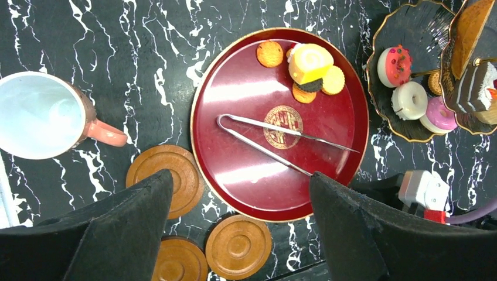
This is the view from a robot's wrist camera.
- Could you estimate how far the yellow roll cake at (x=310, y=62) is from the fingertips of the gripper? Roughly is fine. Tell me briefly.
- Looks like 11 in.
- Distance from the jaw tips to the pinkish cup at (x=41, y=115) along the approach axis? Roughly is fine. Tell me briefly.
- Something like 5 in.
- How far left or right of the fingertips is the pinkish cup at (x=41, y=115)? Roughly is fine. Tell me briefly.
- Estimate: 9 in left.
